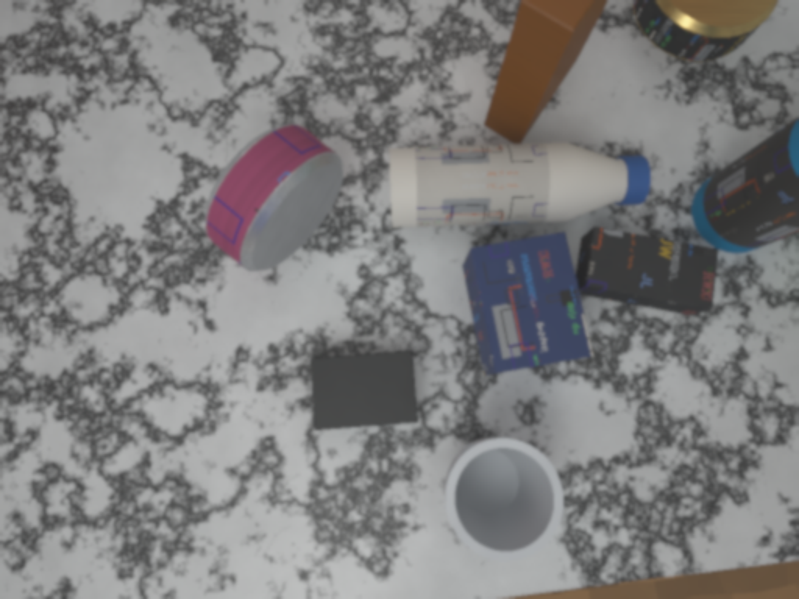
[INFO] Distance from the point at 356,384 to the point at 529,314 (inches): 4.2
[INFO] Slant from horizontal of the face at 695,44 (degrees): 90
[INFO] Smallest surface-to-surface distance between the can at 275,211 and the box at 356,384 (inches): 2.3
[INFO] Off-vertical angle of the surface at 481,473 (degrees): 90
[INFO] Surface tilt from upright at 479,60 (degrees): 90
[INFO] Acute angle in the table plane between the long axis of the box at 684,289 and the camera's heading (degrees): 77
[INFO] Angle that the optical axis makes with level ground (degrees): 81
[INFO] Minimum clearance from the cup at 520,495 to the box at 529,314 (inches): 1.3
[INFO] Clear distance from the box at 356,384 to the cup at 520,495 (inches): 1.1
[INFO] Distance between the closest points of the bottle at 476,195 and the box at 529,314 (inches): 0.5
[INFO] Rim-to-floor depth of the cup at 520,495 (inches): 2.2
